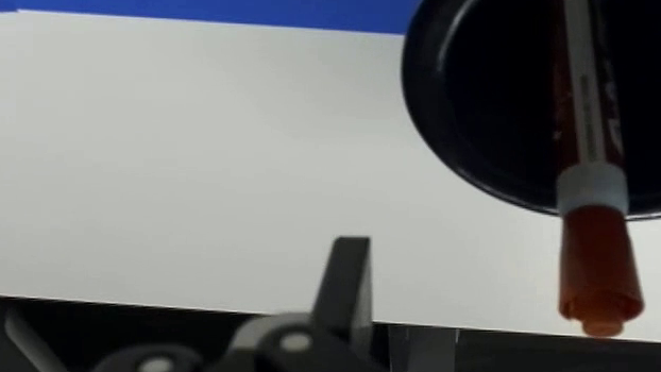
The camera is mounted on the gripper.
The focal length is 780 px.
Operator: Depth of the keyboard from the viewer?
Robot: I don't see any keyboard in this image.
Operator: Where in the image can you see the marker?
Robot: (589,102)
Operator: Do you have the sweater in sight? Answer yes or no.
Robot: no
